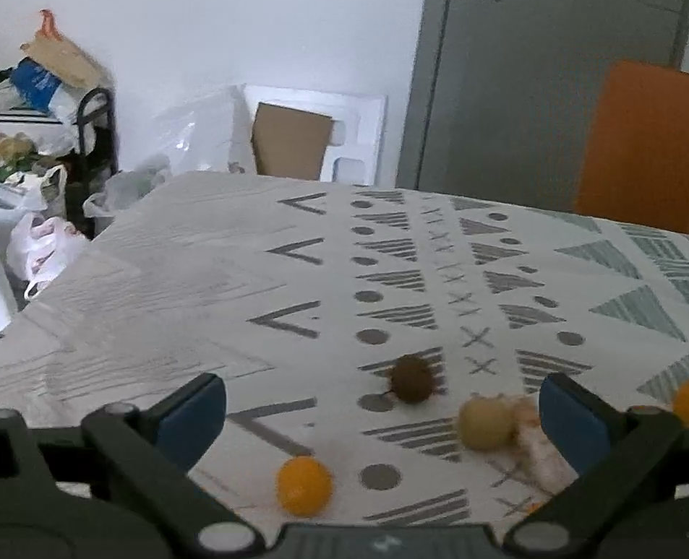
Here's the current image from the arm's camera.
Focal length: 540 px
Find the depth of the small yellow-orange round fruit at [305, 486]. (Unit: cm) It's about 21.5 cm away.
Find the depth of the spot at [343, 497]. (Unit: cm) It's about 23.0 cm away.
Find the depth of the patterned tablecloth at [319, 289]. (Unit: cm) It's about 36.5 cm away.
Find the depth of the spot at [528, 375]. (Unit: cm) It's about 30.8 cm away.
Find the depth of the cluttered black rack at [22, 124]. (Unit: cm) It's about 159.4 cm away.
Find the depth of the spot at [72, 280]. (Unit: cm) It's about 34.4 cm away.
